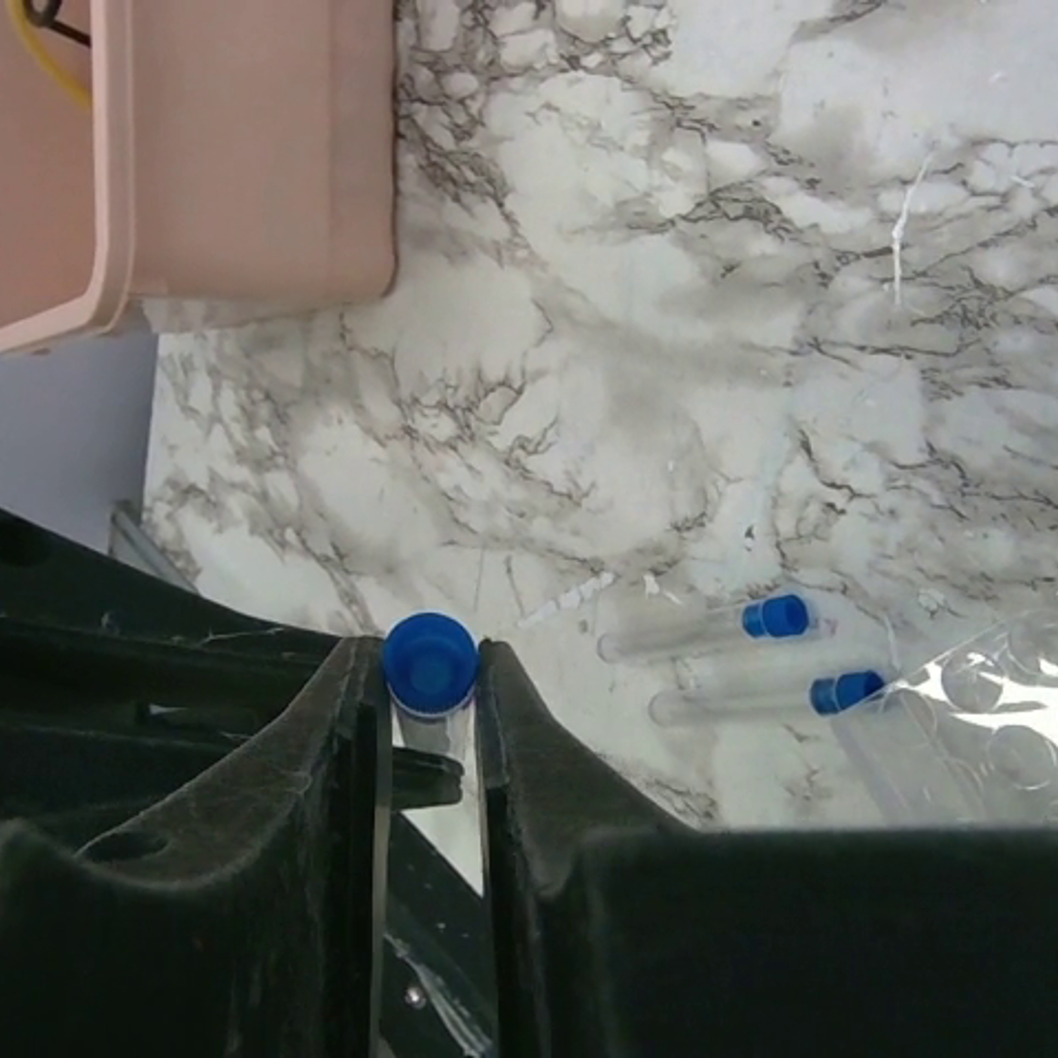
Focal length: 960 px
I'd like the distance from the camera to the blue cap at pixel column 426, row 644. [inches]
Approximately 5.1in
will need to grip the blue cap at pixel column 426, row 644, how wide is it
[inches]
Approximately 0.5in
